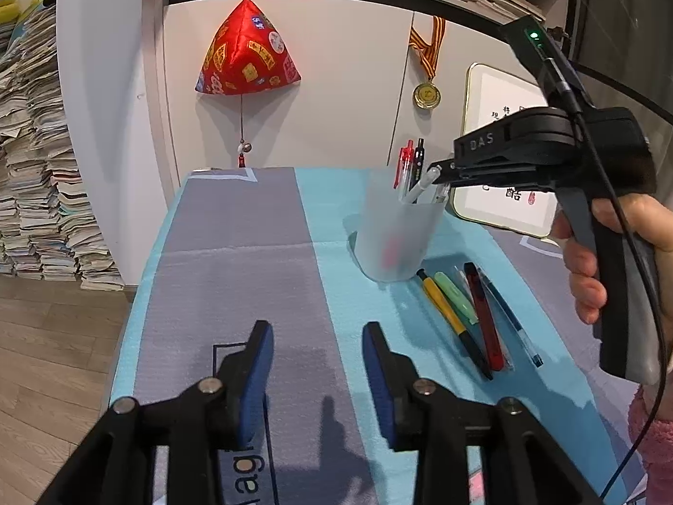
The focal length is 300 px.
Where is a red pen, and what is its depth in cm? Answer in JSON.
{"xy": [405, 165], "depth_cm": 26.7}
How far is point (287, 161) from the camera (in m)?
0.673
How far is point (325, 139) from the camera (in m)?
0.645
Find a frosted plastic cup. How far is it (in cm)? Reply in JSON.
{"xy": [397, 235], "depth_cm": 25.2}
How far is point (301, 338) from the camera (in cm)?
23.6
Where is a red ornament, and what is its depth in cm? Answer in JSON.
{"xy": [248, 56], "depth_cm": 37.4}
